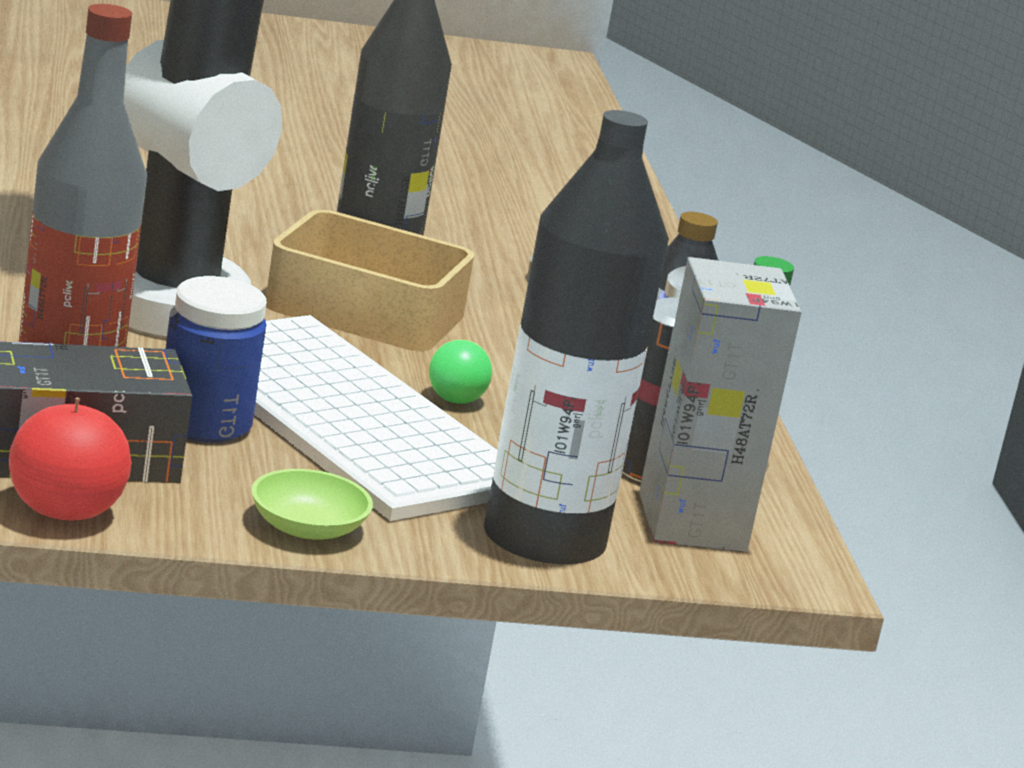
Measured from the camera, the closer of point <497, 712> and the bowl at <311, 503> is the bowl at <311, 503>.
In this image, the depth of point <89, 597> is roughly 3.3 meters.
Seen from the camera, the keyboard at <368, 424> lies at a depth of 2.0 meters.
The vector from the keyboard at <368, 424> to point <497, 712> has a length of 1.5 meters.
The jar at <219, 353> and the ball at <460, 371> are 0.2 meters apart.
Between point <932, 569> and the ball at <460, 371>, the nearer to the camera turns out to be the ball at <460, 371>.
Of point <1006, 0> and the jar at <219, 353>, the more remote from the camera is point <1006, 0>.
